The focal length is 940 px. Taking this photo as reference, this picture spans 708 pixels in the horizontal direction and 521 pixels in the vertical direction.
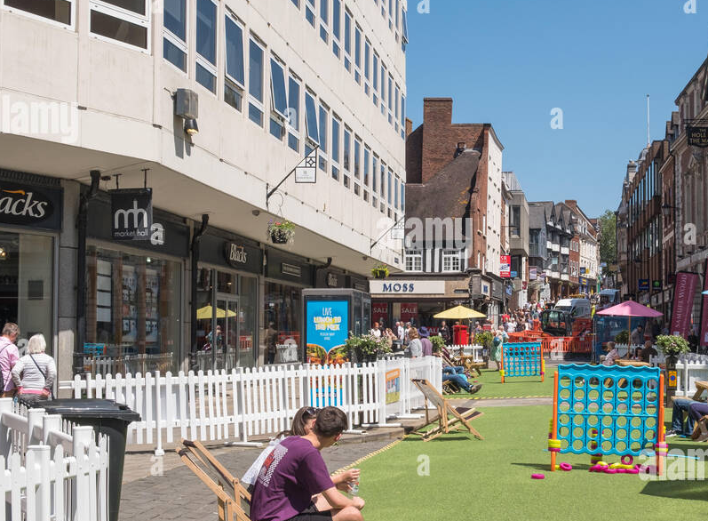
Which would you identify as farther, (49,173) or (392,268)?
(392,268)

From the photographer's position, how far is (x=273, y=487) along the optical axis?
19.6 feet

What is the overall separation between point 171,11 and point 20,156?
3.58 metres

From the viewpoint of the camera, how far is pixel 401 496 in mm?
9195

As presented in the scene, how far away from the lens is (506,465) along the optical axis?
36.3ft

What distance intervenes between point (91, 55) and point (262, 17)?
702 cm

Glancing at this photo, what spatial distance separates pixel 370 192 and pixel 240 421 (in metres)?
19.7

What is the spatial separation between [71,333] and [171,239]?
15.1 feet

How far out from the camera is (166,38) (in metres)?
15.3

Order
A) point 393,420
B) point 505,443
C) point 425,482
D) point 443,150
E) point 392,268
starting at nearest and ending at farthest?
point 425,482 < point 505,443 < point 393,420 < point 392,268 < point 443,150

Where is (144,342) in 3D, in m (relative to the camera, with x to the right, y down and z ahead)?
(-3.95, 1.56, 18.15)

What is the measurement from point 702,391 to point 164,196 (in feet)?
33.2

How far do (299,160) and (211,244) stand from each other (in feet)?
10.1

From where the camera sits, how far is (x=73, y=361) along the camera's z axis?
49.5ft

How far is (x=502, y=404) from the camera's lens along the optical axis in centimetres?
2003

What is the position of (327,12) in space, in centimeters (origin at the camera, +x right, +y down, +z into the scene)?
(-72, -682, 2620)

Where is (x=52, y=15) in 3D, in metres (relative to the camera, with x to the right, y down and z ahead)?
(-4.14, -3.38, 13.41)

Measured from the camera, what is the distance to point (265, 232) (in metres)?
23.8

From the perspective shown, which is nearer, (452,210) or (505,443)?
(505,443)

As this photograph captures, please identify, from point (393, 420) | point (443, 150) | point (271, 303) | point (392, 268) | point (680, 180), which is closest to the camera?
point (393, 420)

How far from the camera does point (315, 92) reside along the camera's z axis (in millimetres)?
24674

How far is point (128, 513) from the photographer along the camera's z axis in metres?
8.67

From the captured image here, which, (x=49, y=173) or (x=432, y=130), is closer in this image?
(x=49, y=173)
